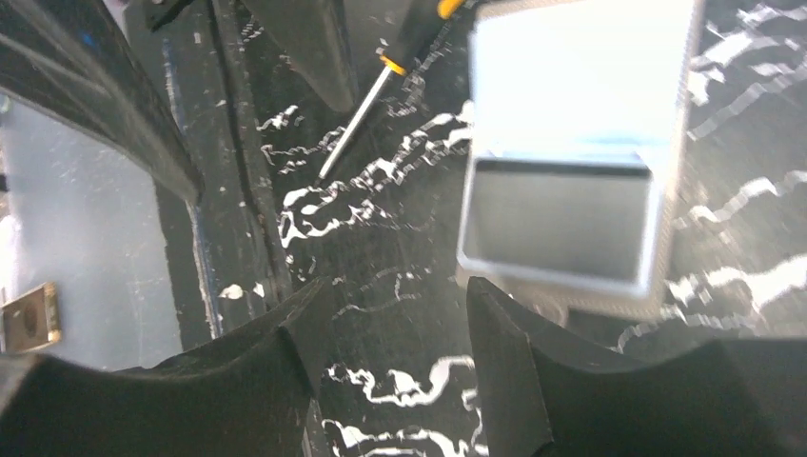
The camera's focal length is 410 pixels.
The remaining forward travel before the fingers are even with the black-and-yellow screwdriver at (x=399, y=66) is 158 millimetres.
